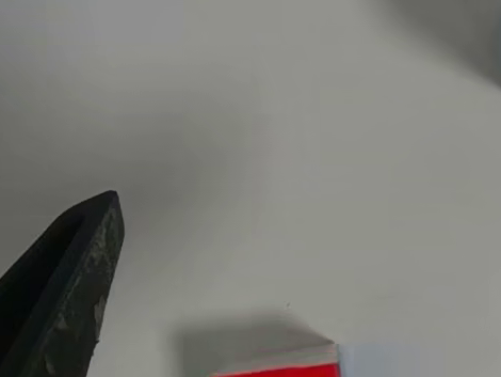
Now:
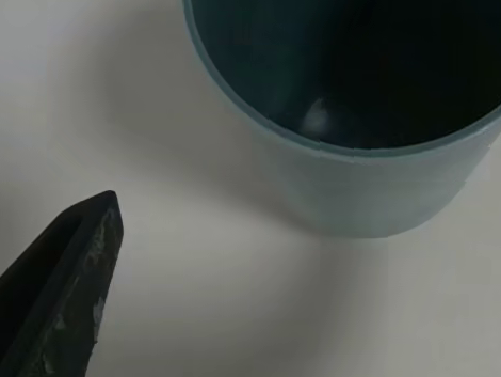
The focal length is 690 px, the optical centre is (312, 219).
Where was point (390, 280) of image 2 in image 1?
out of view
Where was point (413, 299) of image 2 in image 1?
out of view
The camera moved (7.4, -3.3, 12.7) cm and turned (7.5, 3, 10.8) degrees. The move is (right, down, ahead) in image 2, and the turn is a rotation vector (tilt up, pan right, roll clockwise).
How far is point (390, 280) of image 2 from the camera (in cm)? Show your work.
In image 1: out of view, so can't triangulate
Estimated depth ≈ 22.2 cm
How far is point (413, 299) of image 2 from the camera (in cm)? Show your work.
In image 1: out of view, so can't triangulate
Estimated depth ≈ 22.0 cm
